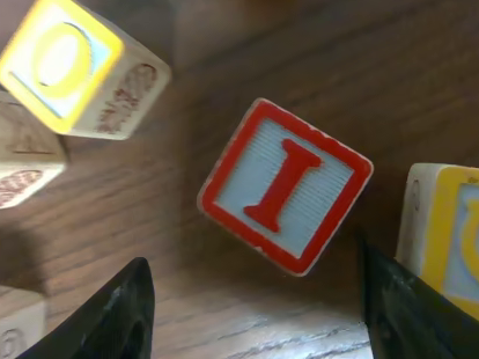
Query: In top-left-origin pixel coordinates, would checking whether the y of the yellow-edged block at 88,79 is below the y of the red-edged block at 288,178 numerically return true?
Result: yes
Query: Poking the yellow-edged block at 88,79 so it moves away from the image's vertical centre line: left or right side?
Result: right
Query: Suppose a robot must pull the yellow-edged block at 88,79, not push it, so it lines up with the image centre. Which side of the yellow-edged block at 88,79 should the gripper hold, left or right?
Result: right
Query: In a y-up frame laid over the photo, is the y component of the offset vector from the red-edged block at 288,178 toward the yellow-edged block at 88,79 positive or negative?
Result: positive
